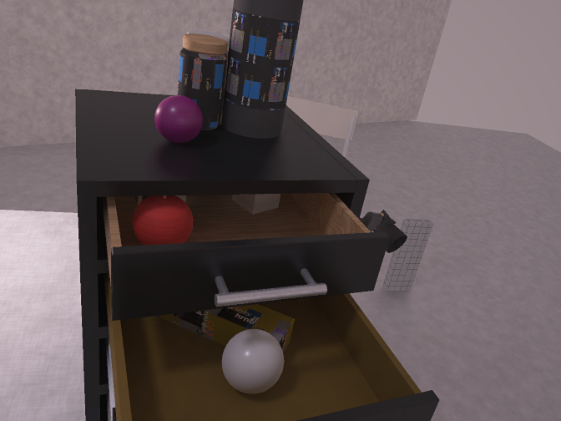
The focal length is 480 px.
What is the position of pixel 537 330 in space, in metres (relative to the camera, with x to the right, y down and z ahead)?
(1.362, 0.635, 2.506)

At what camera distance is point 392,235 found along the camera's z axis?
1.305 metres

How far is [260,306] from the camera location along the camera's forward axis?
57.4 cm

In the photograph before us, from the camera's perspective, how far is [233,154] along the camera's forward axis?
59.5 centimetres

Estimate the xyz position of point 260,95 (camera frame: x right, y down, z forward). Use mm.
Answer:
(-25, -151, 634)

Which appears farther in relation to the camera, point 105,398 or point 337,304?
point 105,398

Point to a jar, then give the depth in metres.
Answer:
(204, 75), 0.613 metres

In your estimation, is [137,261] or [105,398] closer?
[137,261]

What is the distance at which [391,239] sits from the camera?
1.300 meters

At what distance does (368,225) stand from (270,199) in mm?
613

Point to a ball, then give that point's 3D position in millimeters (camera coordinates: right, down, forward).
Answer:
(252, 361), at (-27, 148, 475)

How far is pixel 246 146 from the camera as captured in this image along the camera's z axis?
2.058ft

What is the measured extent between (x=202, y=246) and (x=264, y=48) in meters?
0.293

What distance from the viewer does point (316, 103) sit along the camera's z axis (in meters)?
2.558

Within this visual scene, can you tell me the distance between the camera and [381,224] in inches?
52.55

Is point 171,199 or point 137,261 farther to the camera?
point 171,199

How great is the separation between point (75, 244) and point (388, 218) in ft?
2.611

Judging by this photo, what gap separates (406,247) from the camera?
2.486 m

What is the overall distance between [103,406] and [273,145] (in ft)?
1.432
